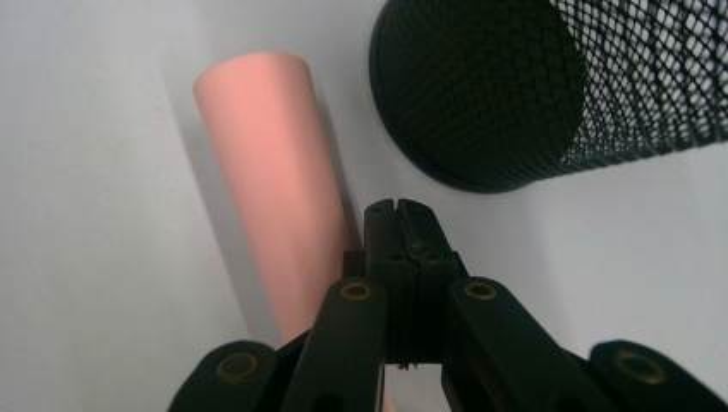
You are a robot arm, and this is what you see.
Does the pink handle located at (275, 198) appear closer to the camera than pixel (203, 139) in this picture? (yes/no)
Yes.
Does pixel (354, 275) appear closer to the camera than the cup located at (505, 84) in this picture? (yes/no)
Yes.
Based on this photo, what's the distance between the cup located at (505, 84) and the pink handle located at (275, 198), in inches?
Around 2.6 in.
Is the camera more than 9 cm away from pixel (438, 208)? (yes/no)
Yes.
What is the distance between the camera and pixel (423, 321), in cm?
I'd say 7.2 cm.
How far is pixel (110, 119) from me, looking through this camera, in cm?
Roughly 10.3 cm from the viewpoint.
